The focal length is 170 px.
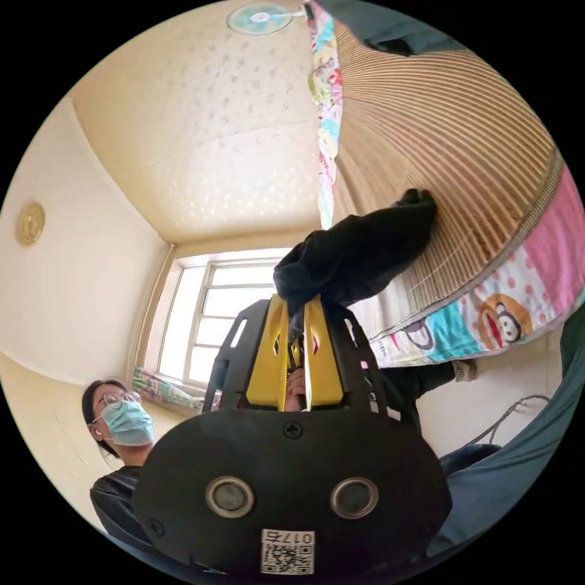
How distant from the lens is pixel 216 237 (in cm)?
228.4

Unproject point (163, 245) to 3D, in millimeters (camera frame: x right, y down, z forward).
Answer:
(-2141, -888, 2254)

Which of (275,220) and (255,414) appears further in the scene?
(275,220)

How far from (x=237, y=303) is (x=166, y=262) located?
1419mm

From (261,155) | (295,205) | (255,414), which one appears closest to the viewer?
(255,414)

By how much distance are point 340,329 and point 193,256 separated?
272.3cm

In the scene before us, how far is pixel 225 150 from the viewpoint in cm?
113.9

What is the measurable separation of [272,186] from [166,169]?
47.14 inches

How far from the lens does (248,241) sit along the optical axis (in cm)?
217.9

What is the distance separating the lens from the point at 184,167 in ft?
3.98

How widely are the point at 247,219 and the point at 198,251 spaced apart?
36.47 inches

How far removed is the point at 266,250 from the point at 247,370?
2179mm

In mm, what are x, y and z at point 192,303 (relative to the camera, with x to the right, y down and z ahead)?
(-1474, 63, 2246)

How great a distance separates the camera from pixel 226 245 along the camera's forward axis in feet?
7.25

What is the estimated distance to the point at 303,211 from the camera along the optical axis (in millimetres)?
1848

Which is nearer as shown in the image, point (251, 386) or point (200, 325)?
point (251, 386)

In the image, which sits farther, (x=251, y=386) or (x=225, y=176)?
(x=225, y=176)

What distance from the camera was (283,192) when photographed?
5.298ft

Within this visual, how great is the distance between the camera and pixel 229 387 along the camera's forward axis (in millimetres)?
61

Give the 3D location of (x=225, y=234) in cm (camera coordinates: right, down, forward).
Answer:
(-95.8, -92.1, 221.9)

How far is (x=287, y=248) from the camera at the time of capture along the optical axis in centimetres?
207.5

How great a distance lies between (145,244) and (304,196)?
2349 mm

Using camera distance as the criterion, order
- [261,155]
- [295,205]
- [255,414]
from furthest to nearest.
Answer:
1. [295,205]
2. [261,155]
3. [255,414]
